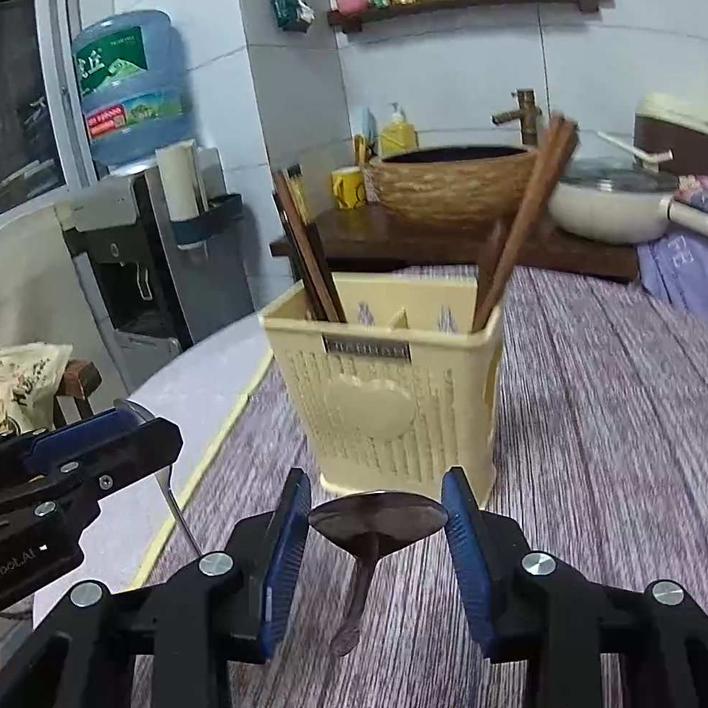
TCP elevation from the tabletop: 16.5 centimetres.
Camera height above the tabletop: 26.5 centimetres.
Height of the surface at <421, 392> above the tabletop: 11.5 centimetres.
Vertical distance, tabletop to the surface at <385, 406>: 10.2 centimetres.
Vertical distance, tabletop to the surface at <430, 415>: 9.9 centimetres.
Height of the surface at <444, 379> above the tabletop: 12.8 centimetres.
